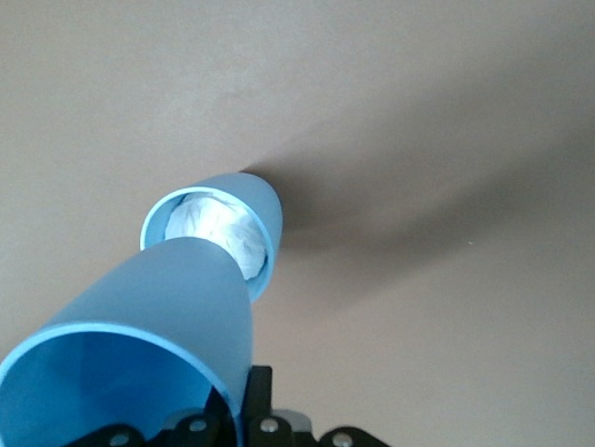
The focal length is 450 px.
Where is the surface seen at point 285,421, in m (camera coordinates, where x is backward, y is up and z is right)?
(-0.119, -0.054, -0.003)

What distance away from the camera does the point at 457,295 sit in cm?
35.1

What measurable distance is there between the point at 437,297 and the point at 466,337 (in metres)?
0.043

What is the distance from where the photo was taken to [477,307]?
1.154ft

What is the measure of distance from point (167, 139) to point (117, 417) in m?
0.226

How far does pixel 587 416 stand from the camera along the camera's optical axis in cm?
36.7

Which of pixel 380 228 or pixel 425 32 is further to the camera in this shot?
pixel 380 228

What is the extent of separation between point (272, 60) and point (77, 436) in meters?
0.260

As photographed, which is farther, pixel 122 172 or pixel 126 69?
pixel 122 172

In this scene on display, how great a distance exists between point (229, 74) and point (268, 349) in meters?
0.230

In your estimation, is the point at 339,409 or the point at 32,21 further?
the point at 339,409

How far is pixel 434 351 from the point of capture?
1.205 ft

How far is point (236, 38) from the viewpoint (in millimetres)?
316

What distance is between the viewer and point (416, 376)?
0.376 m

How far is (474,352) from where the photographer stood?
14.29 inches

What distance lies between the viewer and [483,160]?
12.57 inches

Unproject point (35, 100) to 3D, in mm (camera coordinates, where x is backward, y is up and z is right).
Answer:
(-348, 99, -212)

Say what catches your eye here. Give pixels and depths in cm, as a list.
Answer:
- light blue plastic tumbler (136, 356): 19.7 cm
